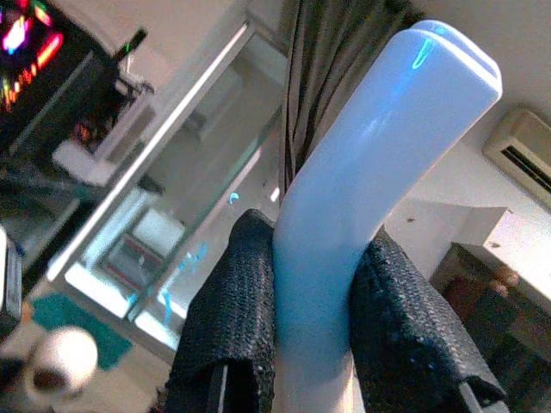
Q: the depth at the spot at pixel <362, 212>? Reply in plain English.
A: It's about 0.073 metres away.
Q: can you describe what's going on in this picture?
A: a gripper with black textured fingers is around a long, pale bluish-white object in a tilted indoor view. behind it there's a glass window or door with a grey curtain, and an air conditioner up on the wall at the right. a dark screen with colorful lights shows at the upper left.
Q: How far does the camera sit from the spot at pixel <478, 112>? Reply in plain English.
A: 0.072 metres.
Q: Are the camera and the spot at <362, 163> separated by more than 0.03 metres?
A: Yep.
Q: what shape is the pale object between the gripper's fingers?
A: it's a long, smooth bar that bends partway along and has a rounded end.
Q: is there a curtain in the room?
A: yes, there is
